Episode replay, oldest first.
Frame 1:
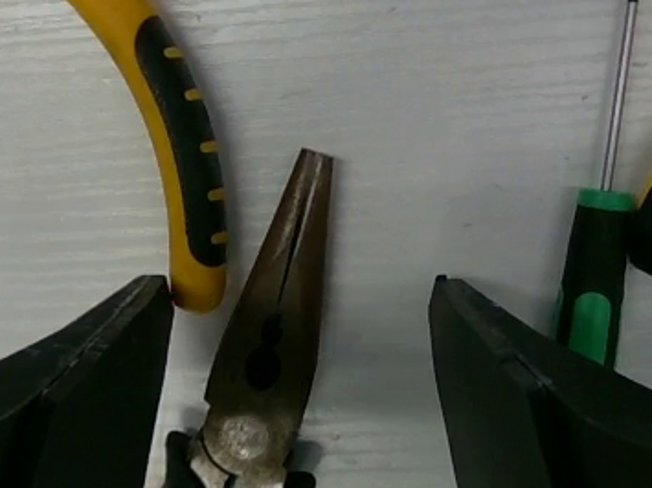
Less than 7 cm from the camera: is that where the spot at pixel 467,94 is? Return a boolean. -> false
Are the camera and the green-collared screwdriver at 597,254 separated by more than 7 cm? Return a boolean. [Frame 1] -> true
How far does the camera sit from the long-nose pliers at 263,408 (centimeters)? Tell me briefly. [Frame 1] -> 15 cm from the camera.
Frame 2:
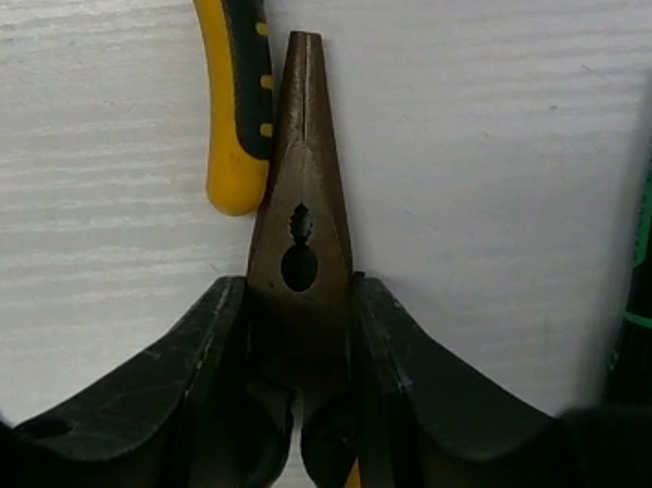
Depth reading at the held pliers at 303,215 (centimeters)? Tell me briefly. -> About 14 cm from the camera.
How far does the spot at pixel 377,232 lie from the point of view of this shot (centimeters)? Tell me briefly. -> Depth: 15 cm.
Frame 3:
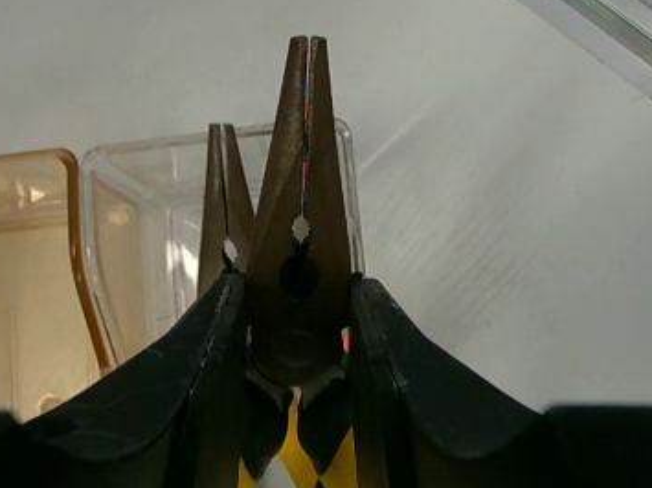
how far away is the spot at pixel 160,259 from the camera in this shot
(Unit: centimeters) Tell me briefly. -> The spot at pixel 160,259 sits about 27 cm away.
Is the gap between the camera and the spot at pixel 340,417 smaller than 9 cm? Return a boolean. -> false
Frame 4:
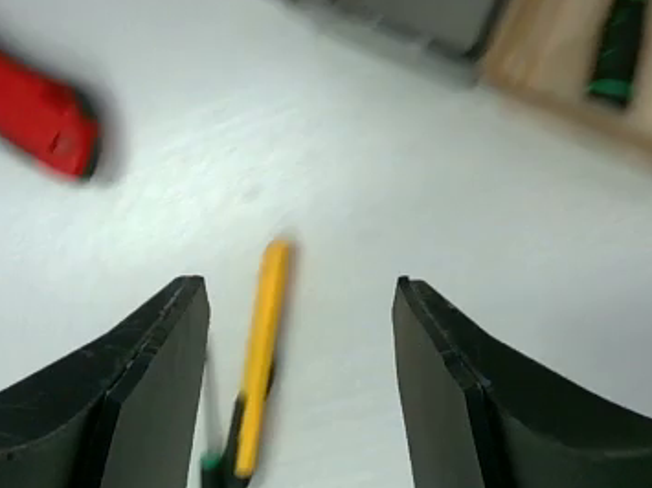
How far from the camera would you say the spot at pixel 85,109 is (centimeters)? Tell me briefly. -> Around 30 cm.
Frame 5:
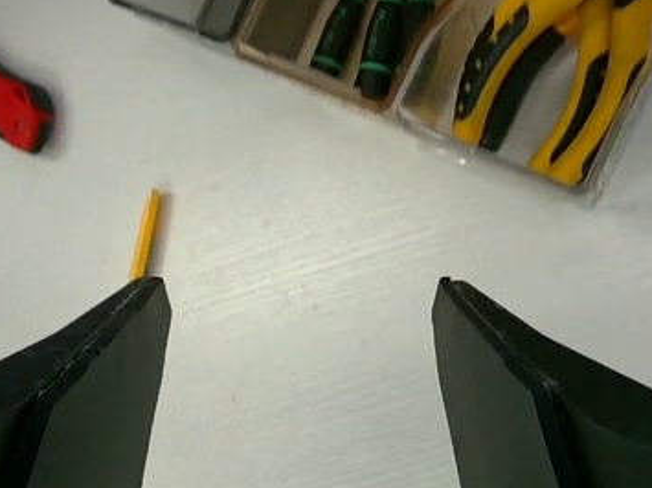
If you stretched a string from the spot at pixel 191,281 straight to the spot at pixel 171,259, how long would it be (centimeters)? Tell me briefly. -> Just about 2 cm.
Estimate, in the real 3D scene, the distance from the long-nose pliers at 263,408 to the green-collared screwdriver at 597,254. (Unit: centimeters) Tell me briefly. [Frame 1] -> Somewhere around 7 cm.
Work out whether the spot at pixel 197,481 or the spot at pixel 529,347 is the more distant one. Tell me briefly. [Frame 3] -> The spot at pixel 529,347 is more distant.
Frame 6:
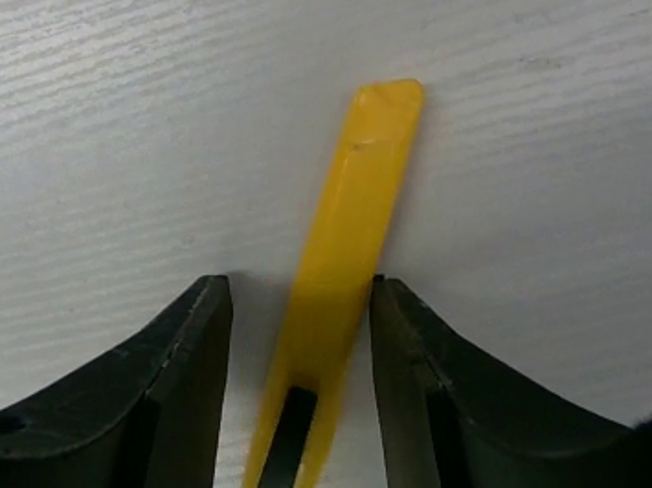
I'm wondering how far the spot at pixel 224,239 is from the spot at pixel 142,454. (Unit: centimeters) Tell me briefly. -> My estimate is 8 cm.
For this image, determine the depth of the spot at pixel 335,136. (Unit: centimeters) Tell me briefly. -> Looks like 15 cm.
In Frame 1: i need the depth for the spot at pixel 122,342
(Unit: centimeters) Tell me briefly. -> Estimated at 11 cm.
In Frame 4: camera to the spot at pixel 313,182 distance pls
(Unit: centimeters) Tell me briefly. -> Around 29 cm.
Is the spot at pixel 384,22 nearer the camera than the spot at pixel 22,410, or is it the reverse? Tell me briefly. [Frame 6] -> I'd say the spot at pixel 22,410.
